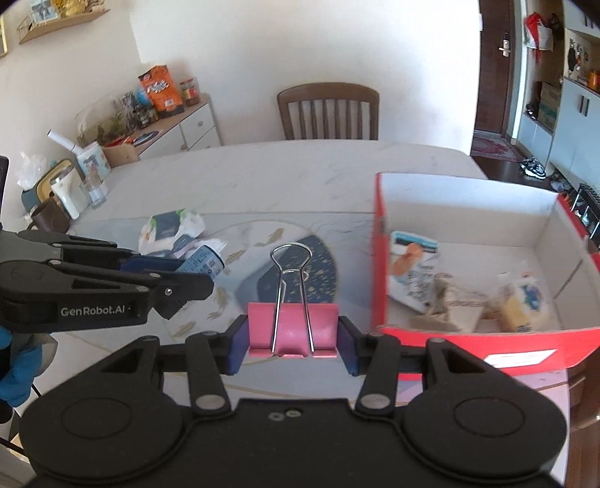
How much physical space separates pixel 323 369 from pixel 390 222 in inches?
8.28

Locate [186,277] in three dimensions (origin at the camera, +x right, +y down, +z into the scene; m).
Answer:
(-0.064, 0.013, 0.158)

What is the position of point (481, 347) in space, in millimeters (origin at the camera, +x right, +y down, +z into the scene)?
(142, 69, 170)

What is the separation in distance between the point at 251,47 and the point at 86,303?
51.97 inches

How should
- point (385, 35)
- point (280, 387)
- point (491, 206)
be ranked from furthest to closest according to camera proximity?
point (385, 35)
point (491, 206)
point (280, 387)

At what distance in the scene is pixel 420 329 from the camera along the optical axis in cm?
27.1

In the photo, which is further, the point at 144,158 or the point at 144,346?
the point at 144,158

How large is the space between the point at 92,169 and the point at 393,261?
3.099 ft

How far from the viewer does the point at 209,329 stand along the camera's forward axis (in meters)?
0.324

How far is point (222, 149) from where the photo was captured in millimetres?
709

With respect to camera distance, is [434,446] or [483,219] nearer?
[434,446]

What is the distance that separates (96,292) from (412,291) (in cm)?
30.6

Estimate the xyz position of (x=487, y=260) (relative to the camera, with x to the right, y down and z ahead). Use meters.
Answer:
(0.274, 0.006, 0.328)

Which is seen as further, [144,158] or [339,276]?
[144,158]

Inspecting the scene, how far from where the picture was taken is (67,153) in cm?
68.3

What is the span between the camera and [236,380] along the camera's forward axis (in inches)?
10.81

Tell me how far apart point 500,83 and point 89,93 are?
337.0 centimetres

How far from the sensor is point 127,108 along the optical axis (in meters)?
1.005

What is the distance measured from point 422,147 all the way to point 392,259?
1.310 feet

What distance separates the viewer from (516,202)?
28.4 centimetres

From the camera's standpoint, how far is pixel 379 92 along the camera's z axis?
1057mm

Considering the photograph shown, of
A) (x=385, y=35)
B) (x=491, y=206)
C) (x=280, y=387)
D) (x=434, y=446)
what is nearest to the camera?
(x=434, y=446)

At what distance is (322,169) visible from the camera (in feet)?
1.813
